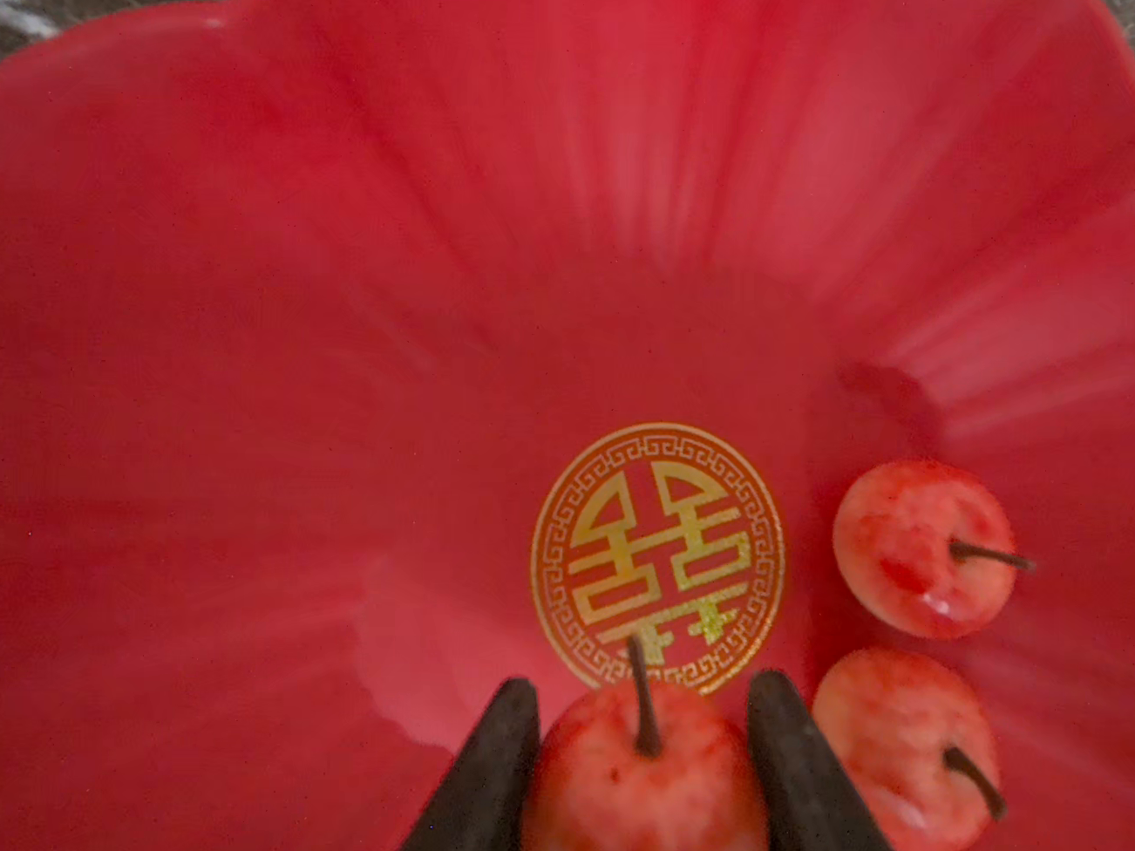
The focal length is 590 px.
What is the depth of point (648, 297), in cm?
14.2
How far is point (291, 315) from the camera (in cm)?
11.2
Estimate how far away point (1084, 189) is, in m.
0.114
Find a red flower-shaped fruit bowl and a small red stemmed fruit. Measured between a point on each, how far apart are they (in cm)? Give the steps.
Red flower-shaped fruit bowl: pixel (387, 324), depth ≈ 12.4 cm
Small red stemmed fruit: pixel (642, 807), depth ≈ 7.5 cm
Gap in the image plane ≈ 8.2 cm
Depth gap = 12.4 - 7.5 = 4.9 cm
Straight-line distance = √(gap in the image plane² + depth gap²) = √(8.2² + 4.9²) = 9.6 cm
